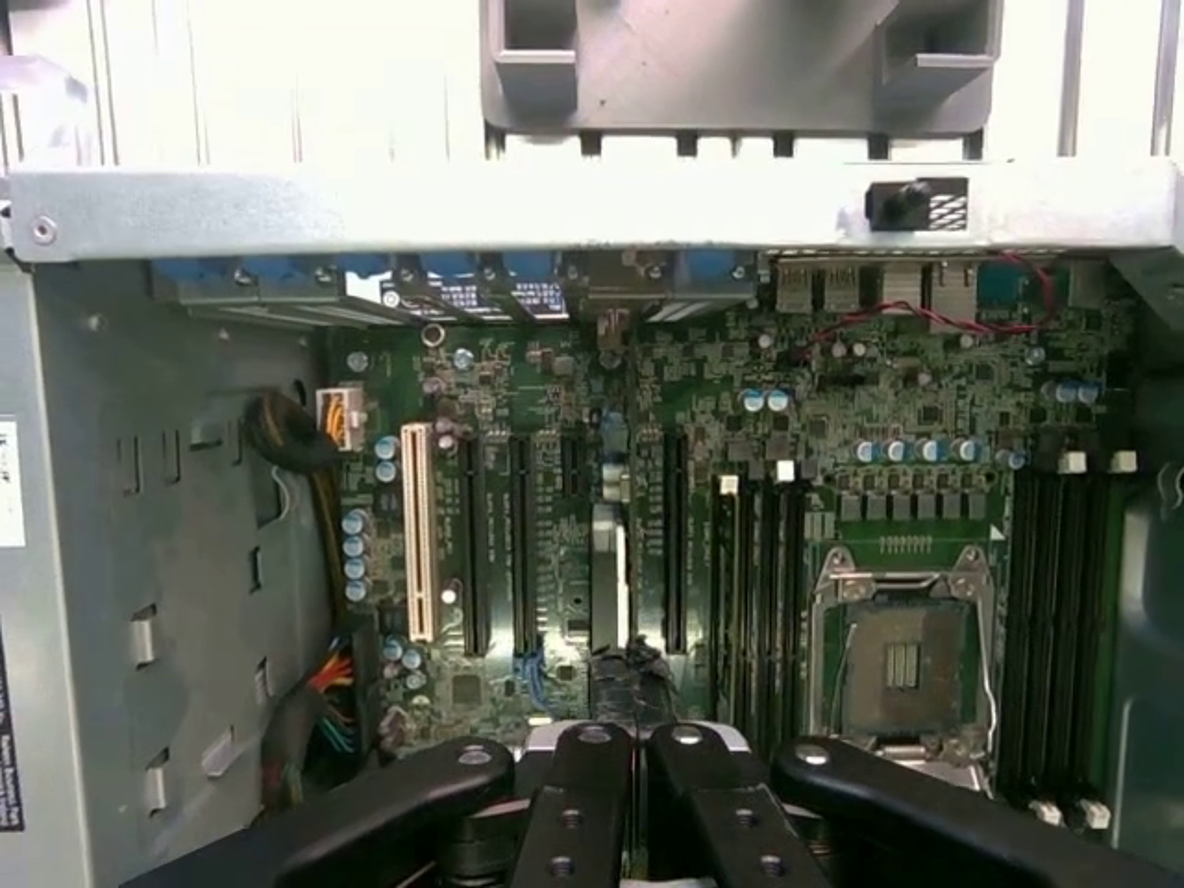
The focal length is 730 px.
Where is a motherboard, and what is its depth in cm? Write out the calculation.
Pixel: (800, 494)
Edges: (344, 517), (1110, 531)
Apparent size = √((1110 - 344)² + (531 - 517)²) = 766 px
Physical size ≈ 31.2 cm
Depth = focal length × physical size / apparent size = 730 × 31.2 / 766 = 29.7 cm
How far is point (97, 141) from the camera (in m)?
0.297
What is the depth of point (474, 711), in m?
0.305
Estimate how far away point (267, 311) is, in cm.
20.0
